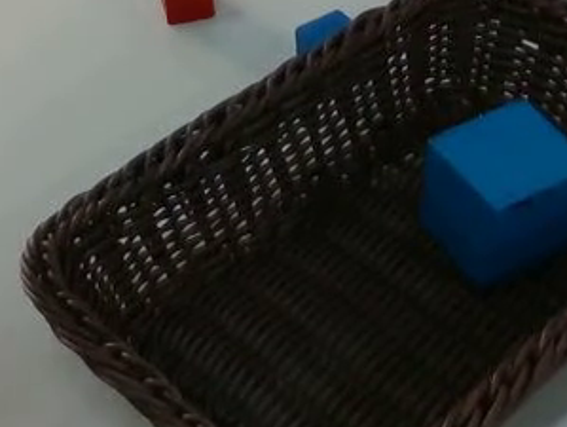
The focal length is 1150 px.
(1) The surface at (467, 329) vs the surface at (2, 48), which is nearer the lens?
(A) the surface at (2, 48) (B) the surface at (467, 329)
Solution: B
(2) What is the direct line distance between the surface at (319, 65) and the surface at (196, 319)?
(A) 130 millimetres (B) 196 millimetres (C) 87 millimetres (D) 58 millimetres
Solution: A
(3) How far away from the viewer does the surface at (196, 319) sit?
(A) 982 millimetres (B) 510 millimetres
Solution: B
(4) For my depth test, please say which of the surface at (122, 145) and the surface at (236, 344) is the farther object.
(A) the surface at (122, 145) (B) the surface at (236, 344)
Solution: A
(5) How far back from the lens is the surface at (319, 65)?
(A) 540 millimetres (B) 993 millimetres
Solution: A
(6) Guess how far the surface at (95, 251) is from the lens.
(A) 227 millimetres (B) 1012 millimetres (C) 479 millimetres
Solution: C
(7) Tell me how far it is between the surface at (122, 145) and the surface at (236, 344).
(A) 162 millimetres (B) 110 millimetres (C) 239 millimetres (D) 352 millimetres
Solution: A
(8) how far between the surface at (2, 48) and the surface at (95, 251)
(A) 131 millimetres (B) 468 millimetres (C) 248 millimetres (D) 69 millimetres
Solution: C
